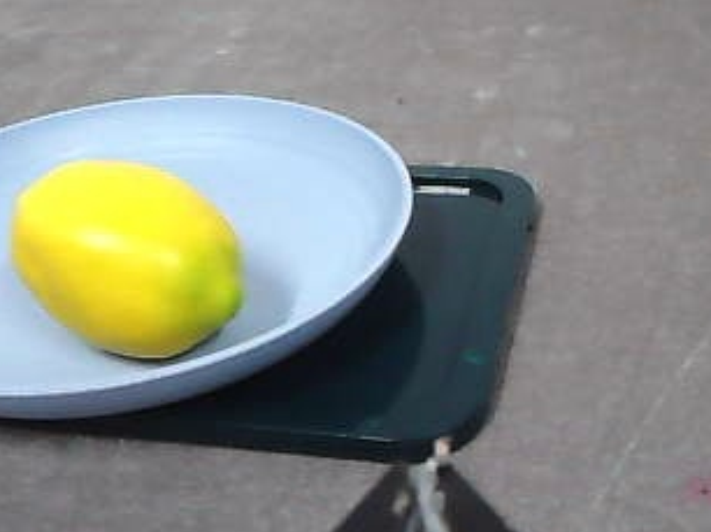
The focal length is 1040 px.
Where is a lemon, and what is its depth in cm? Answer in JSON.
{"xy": [126, 254], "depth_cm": 30.7}
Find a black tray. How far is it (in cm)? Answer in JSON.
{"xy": [405, 377], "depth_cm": 32.2}
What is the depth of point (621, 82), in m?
0.505
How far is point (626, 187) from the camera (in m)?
0.423
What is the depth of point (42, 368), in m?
0.332
